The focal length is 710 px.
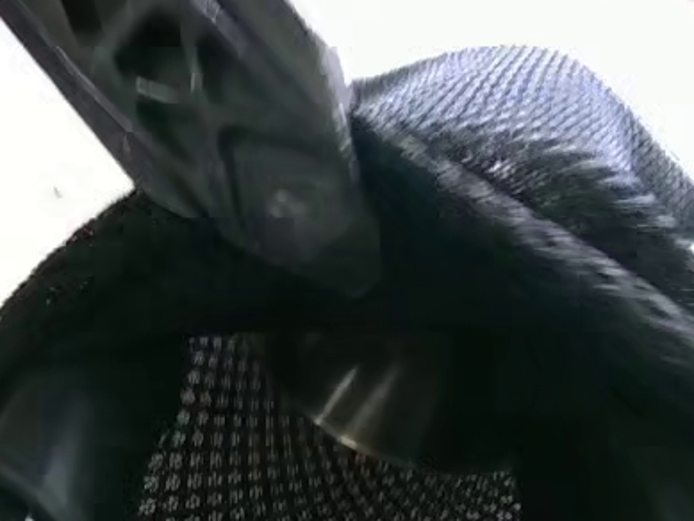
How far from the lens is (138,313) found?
0.064 meters

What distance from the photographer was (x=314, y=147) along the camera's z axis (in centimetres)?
6.1

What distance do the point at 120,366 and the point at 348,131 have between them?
3.1 cm

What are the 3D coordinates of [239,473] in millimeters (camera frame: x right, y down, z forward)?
(-16, 33, 105)

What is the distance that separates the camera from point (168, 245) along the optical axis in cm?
6.6

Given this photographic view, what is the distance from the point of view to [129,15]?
0.061 metres

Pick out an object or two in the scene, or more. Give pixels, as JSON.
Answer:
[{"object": "cup", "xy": [366, 393]}]

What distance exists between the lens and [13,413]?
58mm

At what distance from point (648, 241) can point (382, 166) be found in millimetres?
26

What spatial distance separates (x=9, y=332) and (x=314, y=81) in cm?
3.6

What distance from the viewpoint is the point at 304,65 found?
0.059m

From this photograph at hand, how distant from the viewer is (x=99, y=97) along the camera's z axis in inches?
2.57

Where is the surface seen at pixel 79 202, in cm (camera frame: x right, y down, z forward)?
(-5.7, -1.2, 14.5)

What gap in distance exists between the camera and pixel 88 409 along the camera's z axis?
0.061 meters
